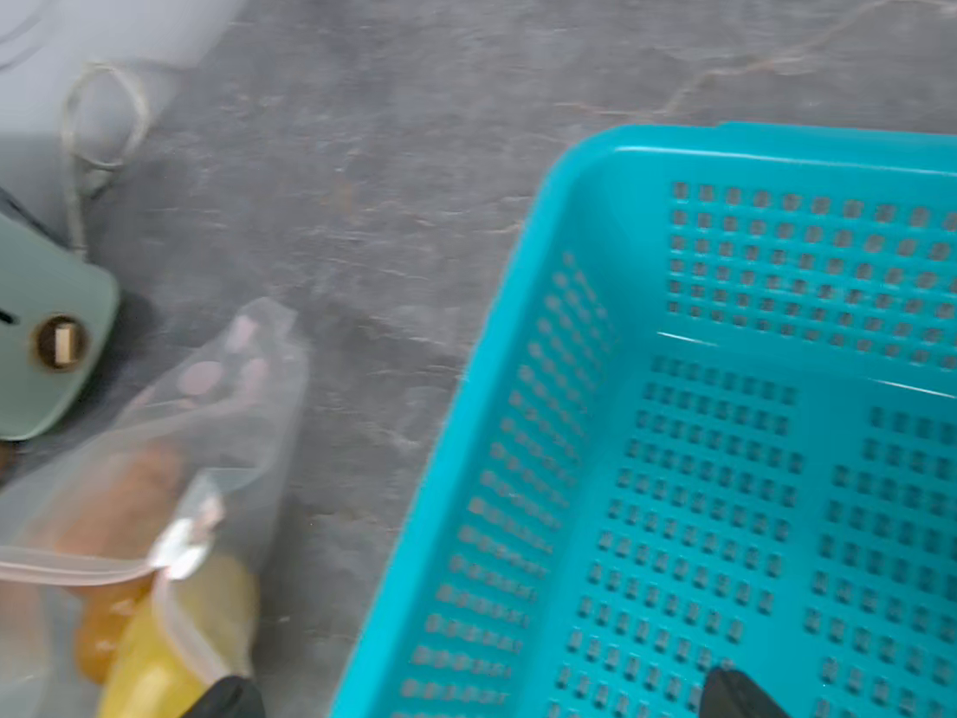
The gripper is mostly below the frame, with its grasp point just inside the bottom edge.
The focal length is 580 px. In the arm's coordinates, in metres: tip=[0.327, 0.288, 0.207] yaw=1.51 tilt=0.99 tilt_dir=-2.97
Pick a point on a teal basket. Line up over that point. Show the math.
Teal basket: at (887, 428)
Where the gripper would land: (625, 701)
Error right in the picture ≈ 0.127 m
Error up in the picture ≈ 0.103 m
Picture right, in the arm's axes = (cos(yaw), sin(yaw)) = (cos(1.51), sin(1.51)) = (0.061, 0.998)
Picture up, in the arm's axes = (-sin(yaw), cos(yaw)) = (-0.998, 0.061)
Move = error right × picture right + error up × picture up = 0.127 × (0.061, 0.998) + 0.103 × (-0.998, 0.061) = (-0.095, 0.133) m
New position = tip + move = (0.327, 0.288) + (-0.095, 0.133) = (0.232, 0.421) m
Length of the move = √((-0.095)² + 0.133²) = 0.163 m
Lined up already (within 0.02 m)? 0.163 ≥ 0.02, so no
